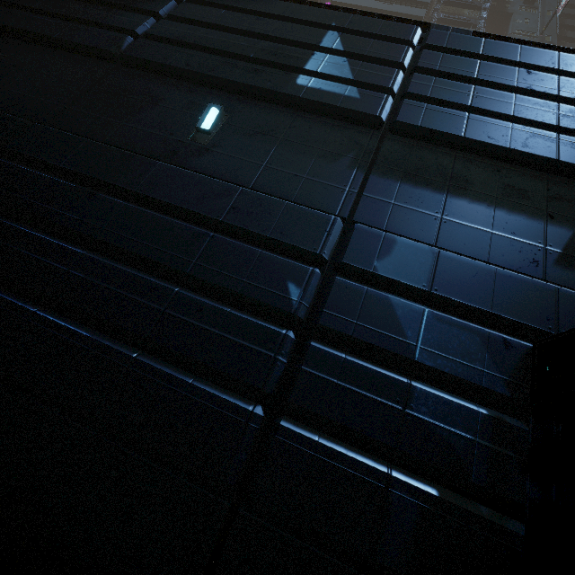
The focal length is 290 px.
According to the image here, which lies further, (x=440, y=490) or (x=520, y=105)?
(x=520, y=105)

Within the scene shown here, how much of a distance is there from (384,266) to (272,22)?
681 cm

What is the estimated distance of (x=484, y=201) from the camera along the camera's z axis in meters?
4.59

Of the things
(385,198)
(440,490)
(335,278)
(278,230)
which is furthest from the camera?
(385,198)

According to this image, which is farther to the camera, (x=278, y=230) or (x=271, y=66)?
(x=271, y=66)

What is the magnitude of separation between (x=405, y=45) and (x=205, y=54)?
441cm

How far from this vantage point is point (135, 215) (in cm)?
424

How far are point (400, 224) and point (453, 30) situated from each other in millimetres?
6849

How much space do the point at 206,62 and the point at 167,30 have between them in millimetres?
1710

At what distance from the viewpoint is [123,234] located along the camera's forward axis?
409cm

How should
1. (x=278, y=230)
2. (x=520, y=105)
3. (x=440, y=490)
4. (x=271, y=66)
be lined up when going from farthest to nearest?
1. (x=271, y=66)
2. (x=520, y=105)
3. (x=278, y=230)
4. (x=440, y=490)

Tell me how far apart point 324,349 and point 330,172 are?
3089mm

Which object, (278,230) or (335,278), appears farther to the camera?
(278,230)

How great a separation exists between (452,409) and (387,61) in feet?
22.1

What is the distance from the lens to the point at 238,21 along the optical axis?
6.77m

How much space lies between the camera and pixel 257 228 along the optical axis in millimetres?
4121

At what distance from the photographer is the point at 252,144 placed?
521cm

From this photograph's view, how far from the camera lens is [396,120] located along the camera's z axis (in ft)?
16.9

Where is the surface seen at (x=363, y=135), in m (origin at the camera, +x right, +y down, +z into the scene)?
(1.40, -2.81, 5.30)

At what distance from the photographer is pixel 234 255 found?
3926 mm

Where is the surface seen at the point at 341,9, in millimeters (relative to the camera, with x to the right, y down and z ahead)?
(1504, -7692, 7953)

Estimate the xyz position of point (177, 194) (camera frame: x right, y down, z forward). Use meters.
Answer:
(-1.69, -1.43, 4.41)

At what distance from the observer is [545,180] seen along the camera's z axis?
4789 mm
